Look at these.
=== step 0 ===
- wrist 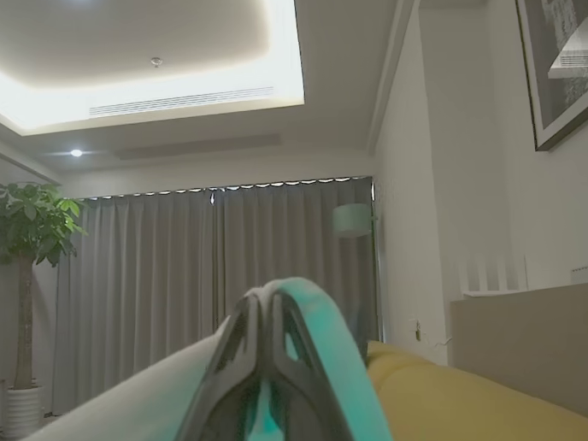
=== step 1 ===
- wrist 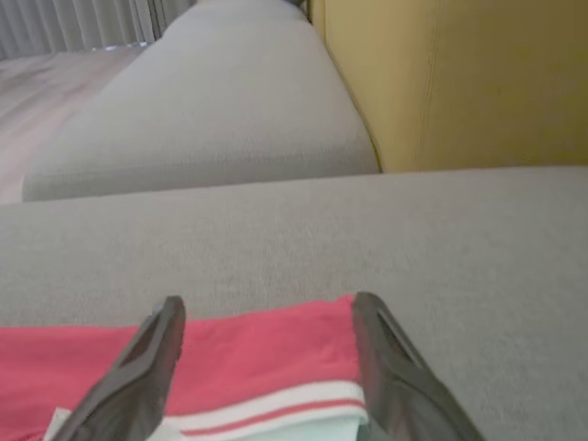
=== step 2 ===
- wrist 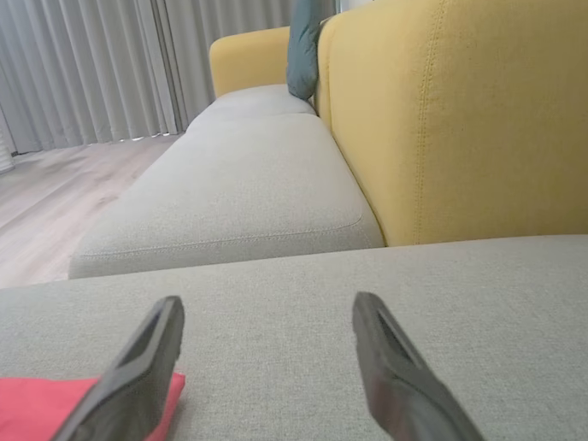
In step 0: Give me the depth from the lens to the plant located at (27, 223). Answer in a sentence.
I'd say 317 cm.

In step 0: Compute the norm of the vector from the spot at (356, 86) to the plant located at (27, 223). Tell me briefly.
About 268 cm apart.

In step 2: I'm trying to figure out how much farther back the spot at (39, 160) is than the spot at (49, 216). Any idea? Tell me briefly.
Looks like 143 cm.

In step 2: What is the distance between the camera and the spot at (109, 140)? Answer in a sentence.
It's about 388 cm away.

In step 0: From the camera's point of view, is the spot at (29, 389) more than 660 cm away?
no

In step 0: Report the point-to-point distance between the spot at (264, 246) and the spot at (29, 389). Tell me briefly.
Best guess: 222 cm.

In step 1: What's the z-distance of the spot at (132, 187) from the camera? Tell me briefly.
Depth: 62 cm.

